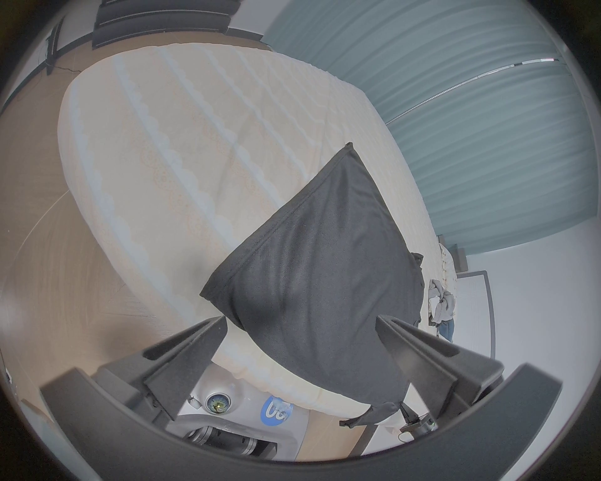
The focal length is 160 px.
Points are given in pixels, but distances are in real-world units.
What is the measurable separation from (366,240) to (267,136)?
25.0 cm

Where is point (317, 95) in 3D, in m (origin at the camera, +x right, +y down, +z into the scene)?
(0.049, -0.401, 0.354)

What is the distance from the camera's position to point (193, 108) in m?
0.142

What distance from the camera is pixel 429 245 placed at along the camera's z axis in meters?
0.835

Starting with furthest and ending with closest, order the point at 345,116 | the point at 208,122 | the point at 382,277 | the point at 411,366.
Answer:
the point at 345,116 > the point at 382,277 > the point at 208,122 > the point at 411,366

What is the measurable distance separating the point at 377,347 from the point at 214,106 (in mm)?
482

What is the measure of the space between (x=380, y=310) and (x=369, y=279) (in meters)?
0.078

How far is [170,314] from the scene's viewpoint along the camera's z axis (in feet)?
0.342

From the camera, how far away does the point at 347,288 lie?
9.35 inches

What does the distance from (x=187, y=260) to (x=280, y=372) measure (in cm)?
15.5

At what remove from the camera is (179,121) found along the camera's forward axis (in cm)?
12.9

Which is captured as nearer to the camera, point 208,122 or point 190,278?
point 190,278

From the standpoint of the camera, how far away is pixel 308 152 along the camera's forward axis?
0.843 feet

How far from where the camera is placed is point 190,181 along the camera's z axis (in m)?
0.133

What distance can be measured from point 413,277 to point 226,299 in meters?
0.562

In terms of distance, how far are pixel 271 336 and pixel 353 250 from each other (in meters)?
0.183

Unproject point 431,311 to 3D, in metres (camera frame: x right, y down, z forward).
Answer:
(0.607, 0.324, 0.583)

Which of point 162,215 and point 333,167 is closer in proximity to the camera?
point 162,215

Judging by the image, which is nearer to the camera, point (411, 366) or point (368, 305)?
point (411, 366)

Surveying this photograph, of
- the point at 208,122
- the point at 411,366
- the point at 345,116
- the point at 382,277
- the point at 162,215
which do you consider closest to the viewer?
the point at 411,366

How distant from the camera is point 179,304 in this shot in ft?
0.368

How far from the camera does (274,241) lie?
0.583 feet

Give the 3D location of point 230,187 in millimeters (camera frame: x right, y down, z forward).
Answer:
(-73, -57, 159)
